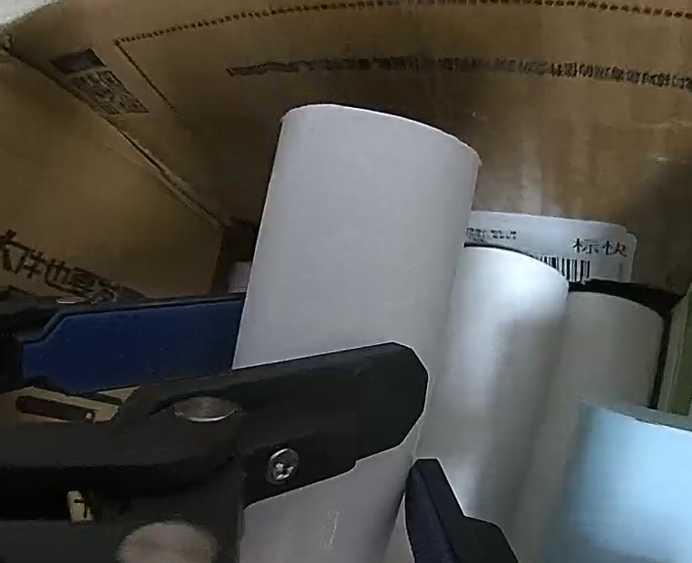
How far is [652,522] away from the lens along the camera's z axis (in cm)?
7.8

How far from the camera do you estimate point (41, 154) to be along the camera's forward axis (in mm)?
147

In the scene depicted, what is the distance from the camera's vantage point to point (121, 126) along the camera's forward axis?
0.165 m

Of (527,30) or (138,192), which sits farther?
(138,192)

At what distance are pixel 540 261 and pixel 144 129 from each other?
0.129 metres

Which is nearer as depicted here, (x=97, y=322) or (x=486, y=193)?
(x=97, y=322)

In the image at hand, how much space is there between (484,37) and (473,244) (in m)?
0.080

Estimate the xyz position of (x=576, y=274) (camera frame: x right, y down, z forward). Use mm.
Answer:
(72, -3, 164)

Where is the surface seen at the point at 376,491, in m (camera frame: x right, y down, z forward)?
(0.006, 0.041, 0.103)

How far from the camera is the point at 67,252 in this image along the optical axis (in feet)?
0.525

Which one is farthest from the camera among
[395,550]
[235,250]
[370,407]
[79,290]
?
[235,250]

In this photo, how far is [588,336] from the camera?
163 mm

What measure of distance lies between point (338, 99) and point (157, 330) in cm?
6.7

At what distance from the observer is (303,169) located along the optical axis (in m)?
0.104

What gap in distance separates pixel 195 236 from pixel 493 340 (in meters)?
0.120

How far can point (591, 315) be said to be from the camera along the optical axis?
0.535ft

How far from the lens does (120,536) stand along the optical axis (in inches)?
1.44

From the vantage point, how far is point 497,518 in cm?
14.0

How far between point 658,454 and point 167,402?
0.078 meters

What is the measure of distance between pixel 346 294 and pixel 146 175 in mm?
116

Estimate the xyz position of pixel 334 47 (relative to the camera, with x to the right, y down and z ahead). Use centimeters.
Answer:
(-0.2, -5.0, 11.1)

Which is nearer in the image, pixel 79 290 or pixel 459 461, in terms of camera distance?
pixel 459 461

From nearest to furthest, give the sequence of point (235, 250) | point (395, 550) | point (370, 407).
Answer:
point (370, 407) < point (395, 550) < point (235, 250)
